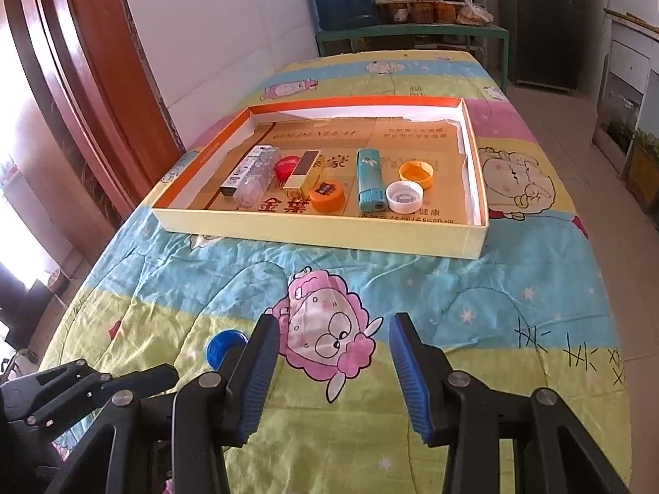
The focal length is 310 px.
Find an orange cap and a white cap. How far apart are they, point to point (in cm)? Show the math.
Orange cap: at (327, 197), depth ≈ 25.3 cm
White cap: at (404, 194), depth ≈ 24.9 cm
Offset across the image ≈ 6.4 cm
Depth offset = 25.3 - 24.9 = 0.4 cm
Distance = √(offset across the image² + depth offset²) = √(6.4² + 0.4²) = 6.4 cm
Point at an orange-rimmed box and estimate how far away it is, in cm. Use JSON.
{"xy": [319, 228], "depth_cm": 21.8}
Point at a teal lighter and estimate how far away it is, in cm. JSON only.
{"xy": [368, 161], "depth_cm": 27.7}
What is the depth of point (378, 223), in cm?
20.0
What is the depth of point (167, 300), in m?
0.222
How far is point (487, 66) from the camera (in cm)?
190.8
